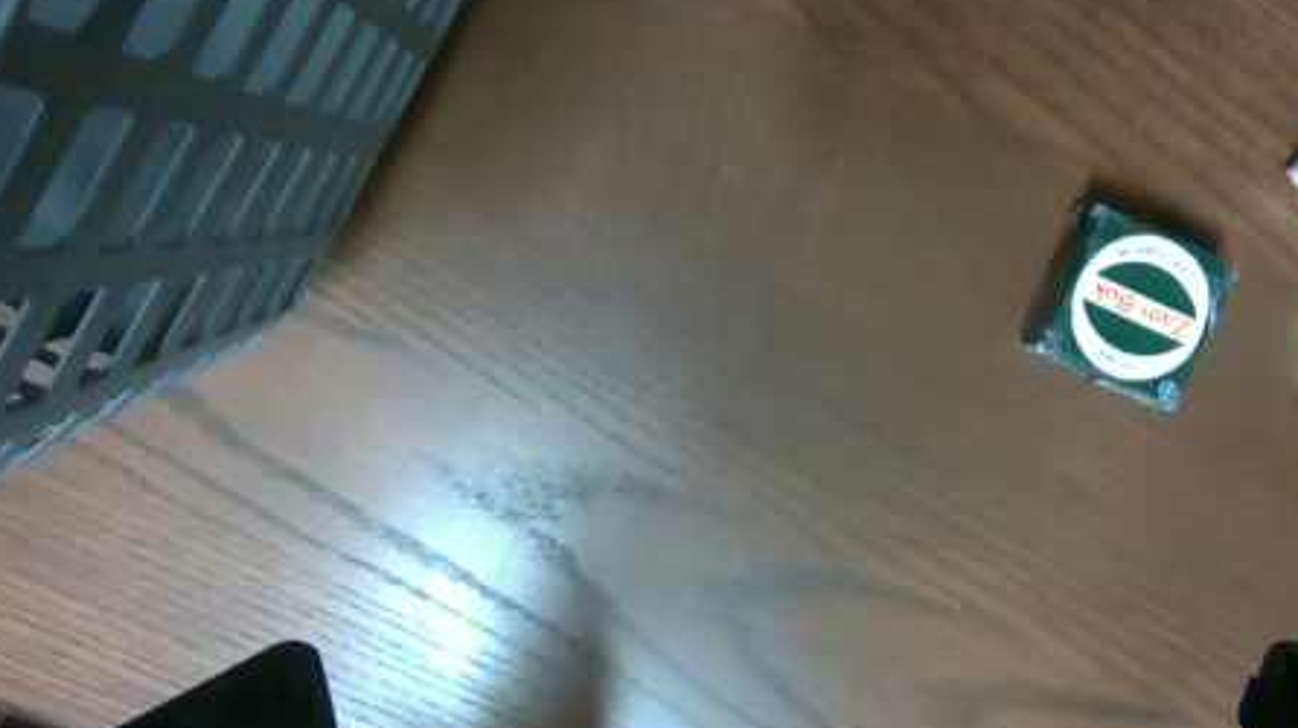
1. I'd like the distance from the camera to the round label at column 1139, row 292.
36.2cm.
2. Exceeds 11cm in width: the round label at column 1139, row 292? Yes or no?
No.
